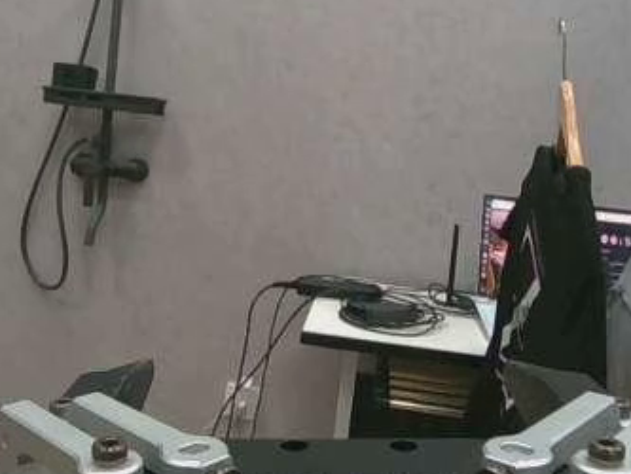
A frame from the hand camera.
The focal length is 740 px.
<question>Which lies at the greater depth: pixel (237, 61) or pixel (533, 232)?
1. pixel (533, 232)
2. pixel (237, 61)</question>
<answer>2</answer>
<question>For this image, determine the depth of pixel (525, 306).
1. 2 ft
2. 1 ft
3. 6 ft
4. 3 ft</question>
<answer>4</answer>
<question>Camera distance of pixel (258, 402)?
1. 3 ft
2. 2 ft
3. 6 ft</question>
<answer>3</answer>
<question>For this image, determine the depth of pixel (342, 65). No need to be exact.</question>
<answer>6 ft</answer>
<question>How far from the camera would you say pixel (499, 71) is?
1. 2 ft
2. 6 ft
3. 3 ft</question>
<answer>2</answer>
